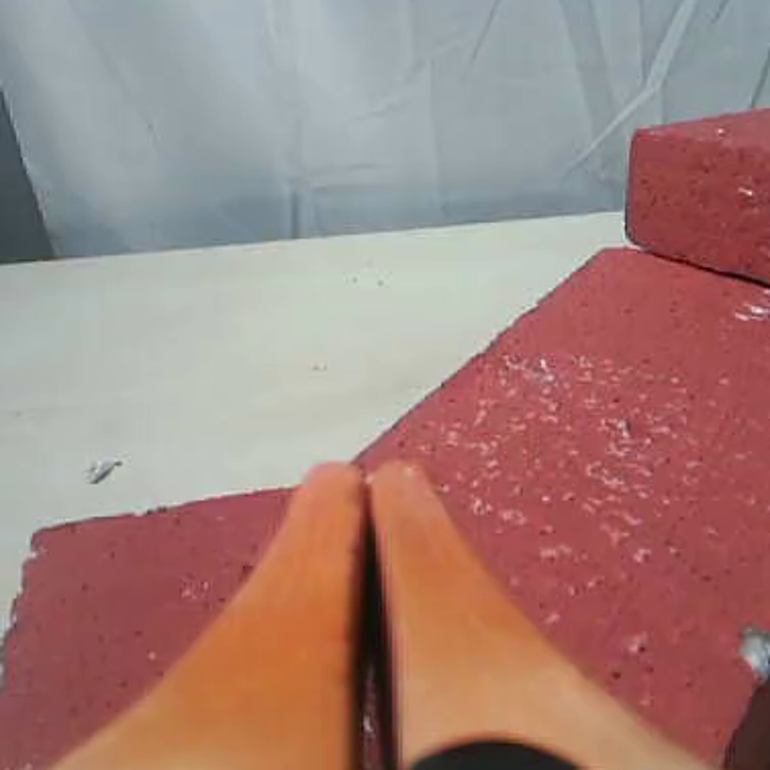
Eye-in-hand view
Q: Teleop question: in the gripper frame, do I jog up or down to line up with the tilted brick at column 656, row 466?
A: down
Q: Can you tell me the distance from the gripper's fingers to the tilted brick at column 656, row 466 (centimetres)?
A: 18
